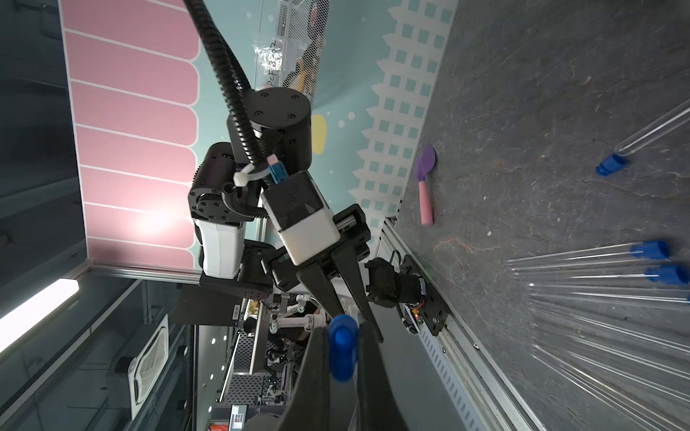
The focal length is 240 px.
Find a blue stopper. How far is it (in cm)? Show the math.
Pixel: (343, 329)
Edge pixels: (343, 314), (343, 381)
Span in the image = 381 - 314 = 67 px
Physical span ≈ 2.4 cm
Distance from the camera = focal length * physical span / span in the image = 240 * 2.4 / 67 = 8.6 cm
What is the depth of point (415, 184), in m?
0.676
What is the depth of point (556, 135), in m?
0.319
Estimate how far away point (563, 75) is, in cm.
32.0
